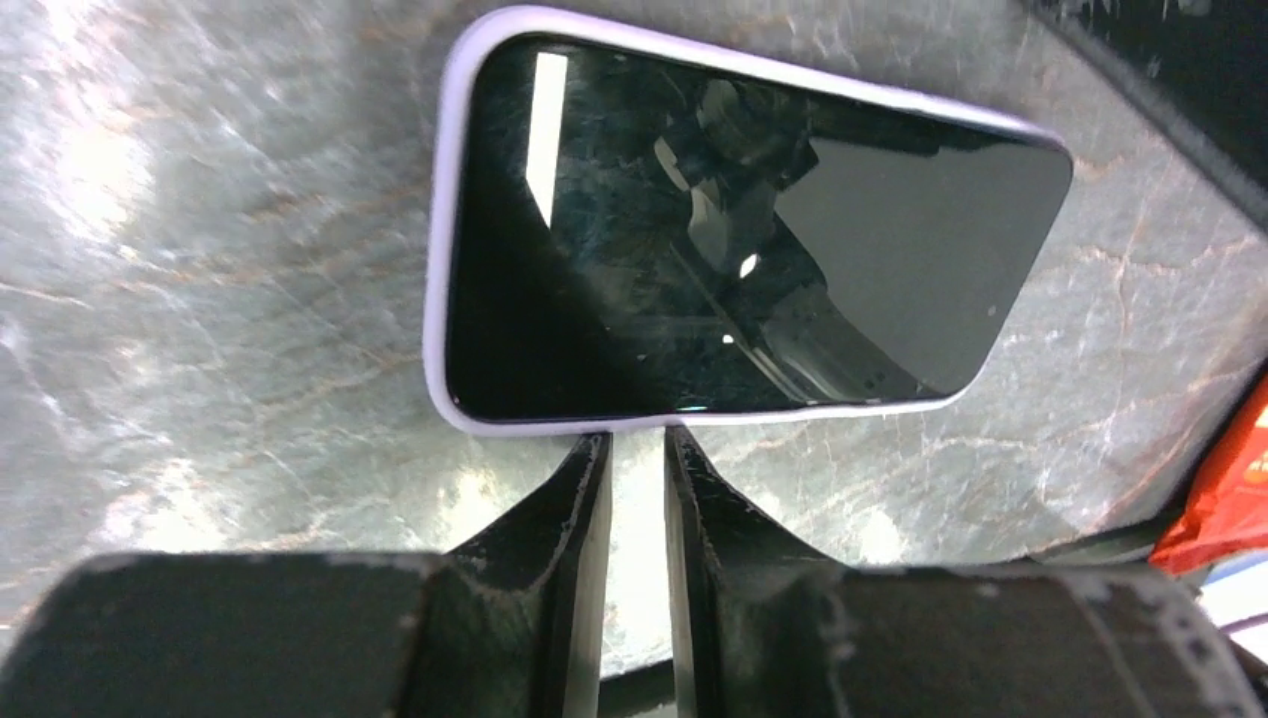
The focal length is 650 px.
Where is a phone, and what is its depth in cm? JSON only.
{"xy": [742, 228], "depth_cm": 13.0}
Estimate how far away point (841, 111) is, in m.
0.127
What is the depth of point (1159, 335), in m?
0.248
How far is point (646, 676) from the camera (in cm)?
21.1
